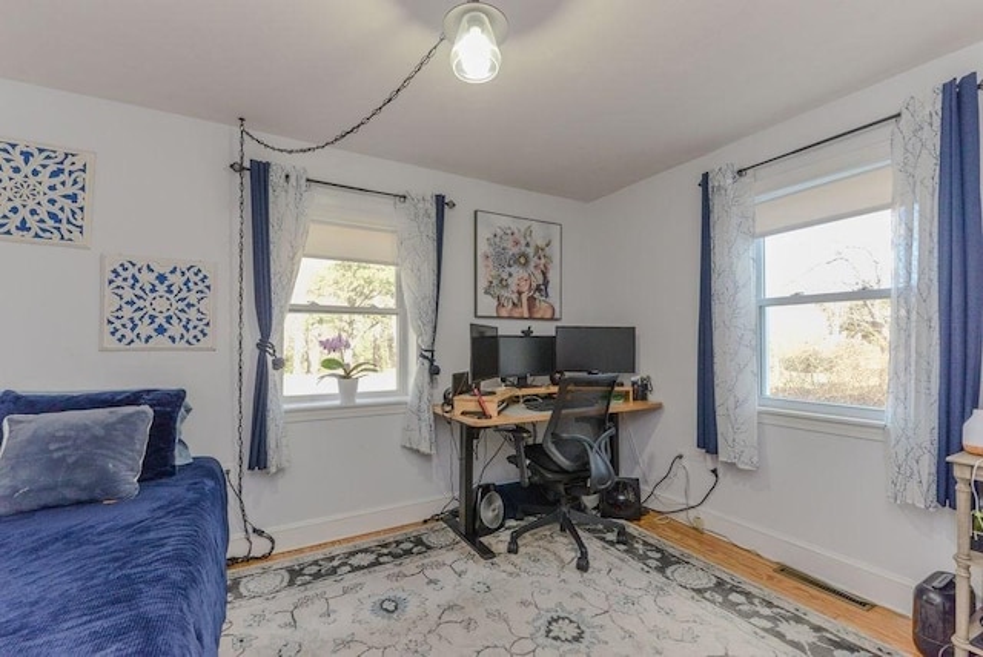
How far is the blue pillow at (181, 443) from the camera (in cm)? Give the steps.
Edges: (183, 401), (183, 465)
True size ~ 31.2 cm
Apparent size = 465 - 401 = 64 px
Focal length ~ 460 px
Depth = focal length * true size / apparent size = 460 * 31.2 / 64 = 224.2 cm
